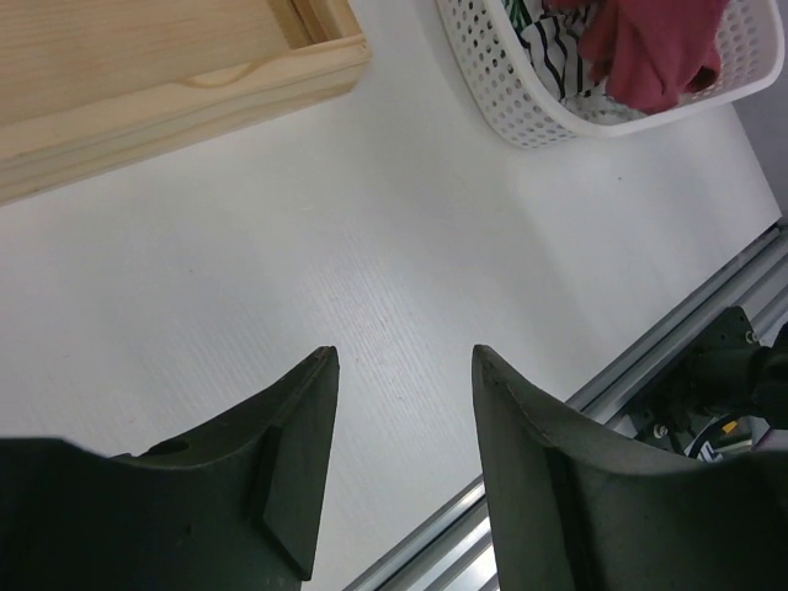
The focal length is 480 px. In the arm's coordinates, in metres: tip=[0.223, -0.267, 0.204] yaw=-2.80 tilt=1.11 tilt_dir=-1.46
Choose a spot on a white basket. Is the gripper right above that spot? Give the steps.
White basket: at (518, 107)
Spot straight below the gripper: (286, 375)
Gap right in the picture ~ 0.150 m
Gap up in the picture ~ 0.198 m
Picture right, in the arm's axes = (cos(yaw), sin(yaw)) = (cos(-2.80), sin(-2.80)) = (-0.942, -0.335)
Picture up, in the arm's axes = (-sin(yaw), cos(yaw)) = (0.335, -0.942)
Move = gap right * picture right + gap up * picture up = 0.150 * (-0.942, -0.335) + 0.198 * (0.335, -0.942) = (-0.075, -0.237) m
Goal = tip + move = (0.223, -0.267) + (-0.075, -0.237) = (0.148, -0.504) m
Length of the move = sqrt((-0.075)**2 + (-0.237)**2) = 0.249 m
Lined up (within 0.02 m)? 0.249 >= 0.02, so no
